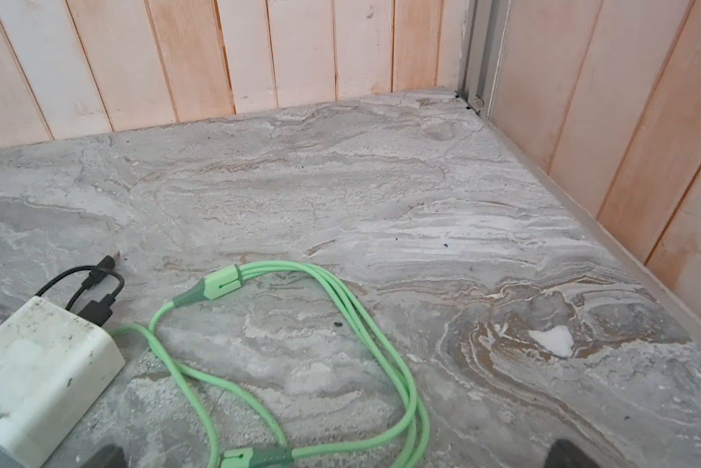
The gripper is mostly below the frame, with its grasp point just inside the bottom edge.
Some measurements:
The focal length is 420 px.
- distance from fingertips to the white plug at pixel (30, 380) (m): 0.160
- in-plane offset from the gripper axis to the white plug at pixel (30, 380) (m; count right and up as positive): [-0.130, -0.053]
